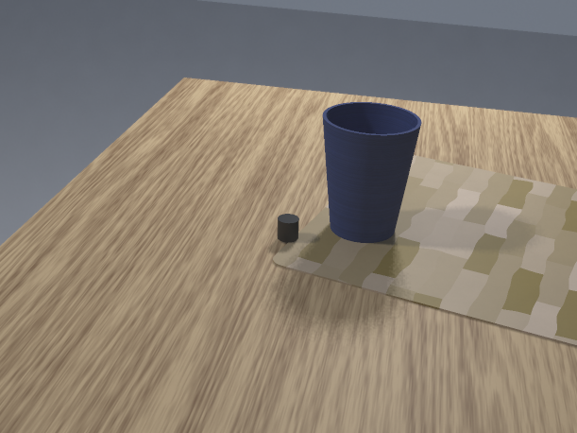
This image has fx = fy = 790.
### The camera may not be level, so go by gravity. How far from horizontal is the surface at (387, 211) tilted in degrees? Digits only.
83

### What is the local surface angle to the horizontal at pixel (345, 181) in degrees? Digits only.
83

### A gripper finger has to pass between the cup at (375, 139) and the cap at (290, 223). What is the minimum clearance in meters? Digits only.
0.030

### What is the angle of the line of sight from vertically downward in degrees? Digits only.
64

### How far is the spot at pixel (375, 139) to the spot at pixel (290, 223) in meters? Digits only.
0.105

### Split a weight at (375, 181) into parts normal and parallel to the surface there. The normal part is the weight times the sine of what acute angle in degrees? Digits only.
7

